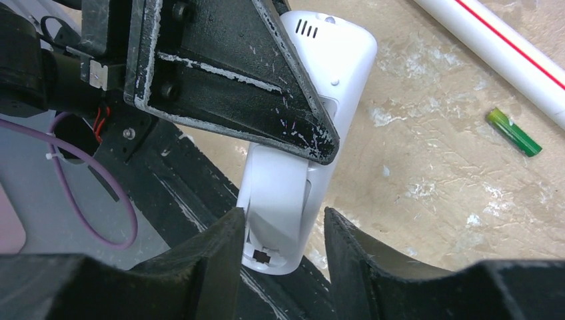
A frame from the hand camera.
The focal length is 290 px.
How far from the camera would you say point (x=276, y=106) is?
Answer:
I'd estimate 11.7 centimetres.
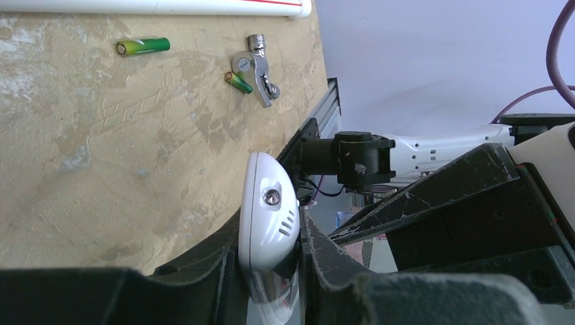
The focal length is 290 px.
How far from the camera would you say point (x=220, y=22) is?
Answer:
I'd estimate 30.7 centimetres.
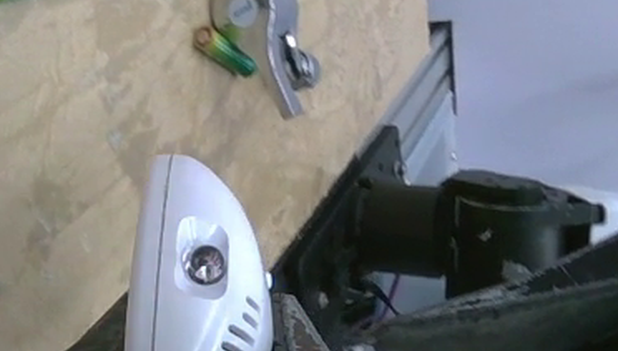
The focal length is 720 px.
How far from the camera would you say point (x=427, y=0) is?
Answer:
I'd estimate 71.8 centimetres.
